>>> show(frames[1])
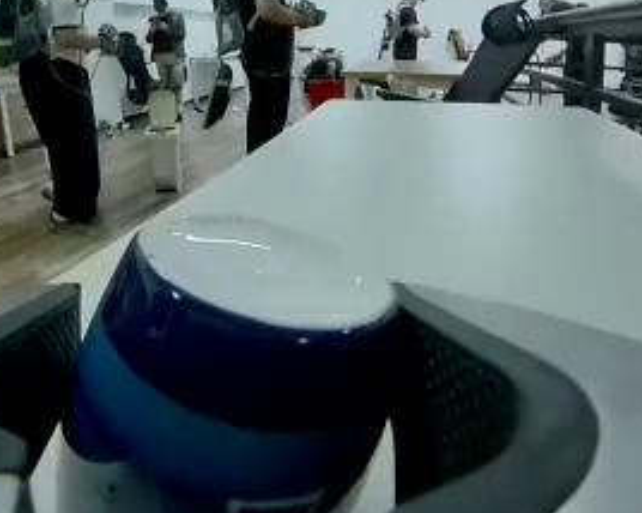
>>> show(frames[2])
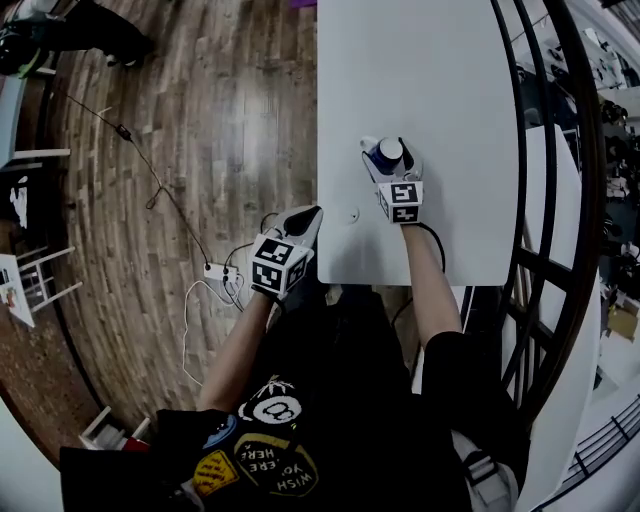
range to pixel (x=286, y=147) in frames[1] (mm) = 486
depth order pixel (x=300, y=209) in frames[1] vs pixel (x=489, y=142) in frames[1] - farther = pixel (x=489, y=142) in frames[1]
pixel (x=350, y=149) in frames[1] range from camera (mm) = 482
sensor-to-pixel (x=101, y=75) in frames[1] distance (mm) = 3033
